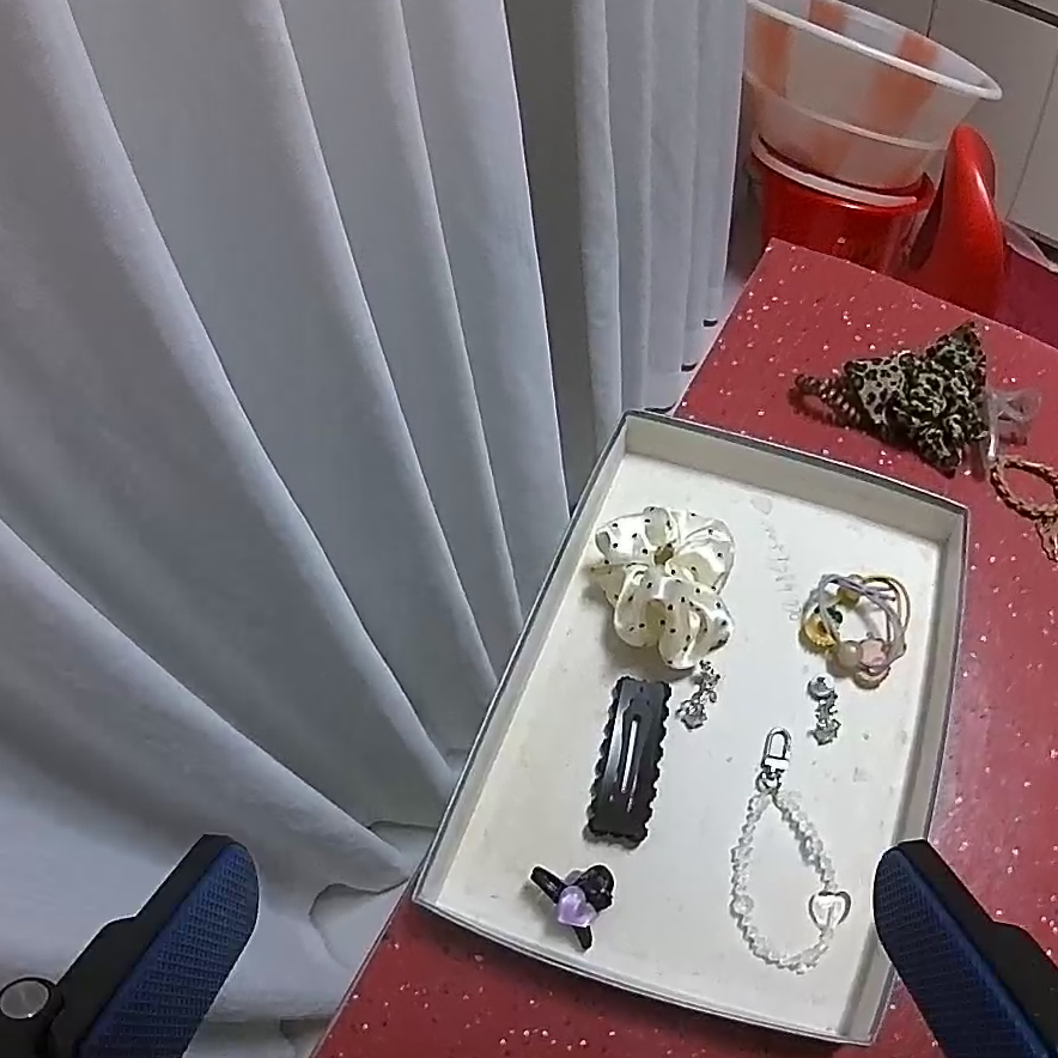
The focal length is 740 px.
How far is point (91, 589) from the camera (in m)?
0.349
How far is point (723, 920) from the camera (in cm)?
31.6
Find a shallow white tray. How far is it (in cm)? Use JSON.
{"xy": [913, 578], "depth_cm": 39.0}
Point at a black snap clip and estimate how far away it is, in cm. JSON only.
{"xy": [628, 776], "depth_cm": 34.6}
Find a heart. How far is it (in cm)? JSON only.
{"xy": [831, 907], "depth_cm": 31.2}
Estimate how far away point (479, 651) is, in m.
0.692
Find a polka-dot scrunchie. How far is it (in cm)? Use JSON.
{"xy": [662, 584], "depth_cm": 32.9}
